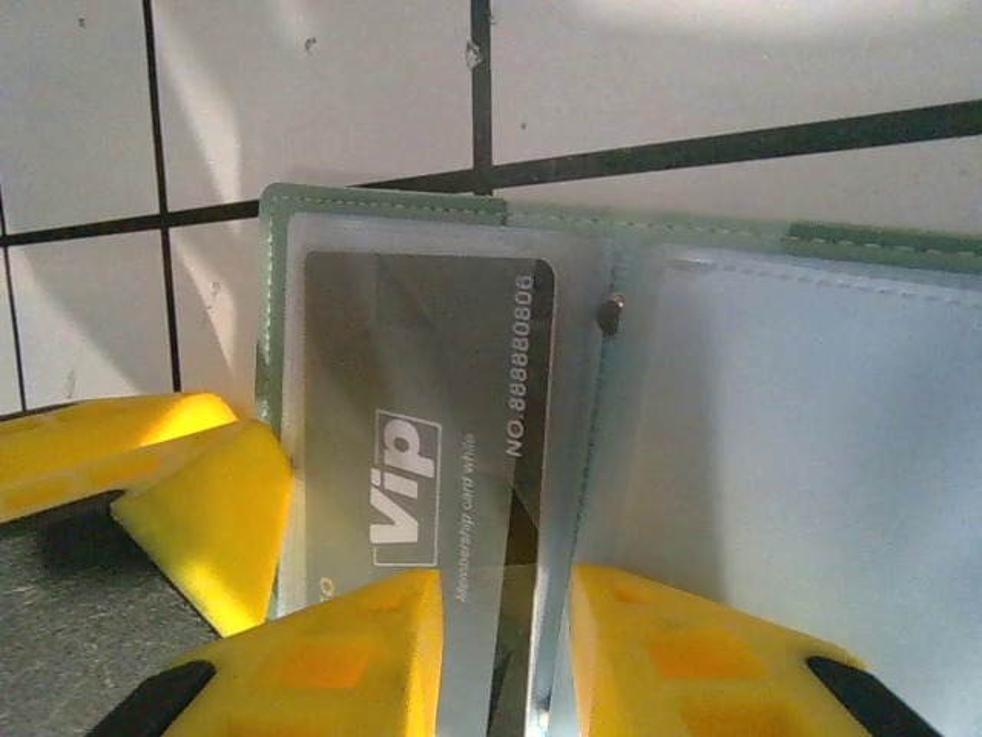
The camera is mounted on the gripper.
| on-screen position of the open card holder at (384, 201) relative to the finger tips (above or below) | above |
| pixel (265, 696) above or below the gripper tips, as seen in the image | below |
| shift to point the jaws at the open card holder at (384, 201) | left 0.02 metres, then up 0.05 metres |
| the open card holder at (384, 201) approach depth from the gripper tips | 0.05 metres |
